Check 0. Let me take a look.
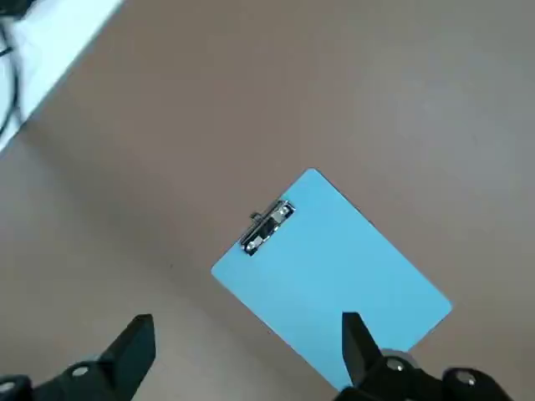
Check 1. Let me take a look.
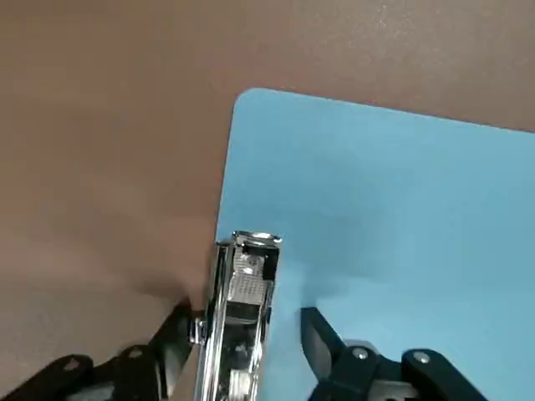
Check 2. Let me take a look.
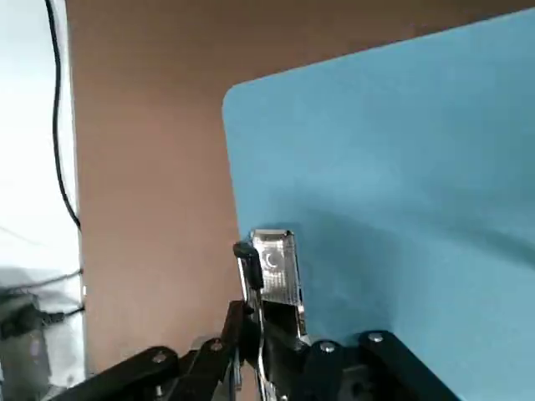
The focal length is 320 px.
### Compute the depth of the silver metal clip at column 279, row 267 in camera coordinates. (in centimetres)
12.2 cm

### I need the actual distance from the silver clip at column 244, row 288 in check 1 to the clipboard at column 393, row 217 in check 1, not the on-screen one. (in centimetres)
7.3 cm

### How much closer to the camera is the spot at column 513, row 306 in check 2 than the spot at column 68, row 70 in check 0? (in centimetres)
36.3 cm

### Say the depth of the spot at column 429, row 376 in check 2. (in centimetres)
8.4 cm

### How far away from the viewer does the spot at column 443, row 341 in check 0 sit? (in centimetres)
49.0 cm

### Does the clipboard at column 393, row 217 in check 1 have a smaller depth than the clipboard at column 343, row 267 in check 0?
yes

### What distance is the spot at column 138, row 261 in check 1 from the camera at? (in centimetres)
14.8 cm

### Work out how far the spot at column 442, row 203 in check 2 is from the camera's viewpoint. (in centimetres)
11.1 cm

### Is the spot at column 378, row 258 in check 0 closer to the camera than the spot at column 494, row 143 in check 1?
no

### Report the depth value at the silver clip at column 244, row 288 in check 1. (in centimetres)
14.1 cm

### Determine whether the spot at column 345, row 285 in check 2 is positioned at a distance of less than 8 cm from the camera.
no

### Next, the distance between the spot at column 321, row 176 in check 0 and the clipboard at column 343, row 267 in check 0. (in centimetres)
14.3 cm

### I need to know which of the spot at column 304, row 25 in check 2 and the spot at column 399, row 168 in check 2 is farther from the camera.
the spot at column 304, row 25 in check 2

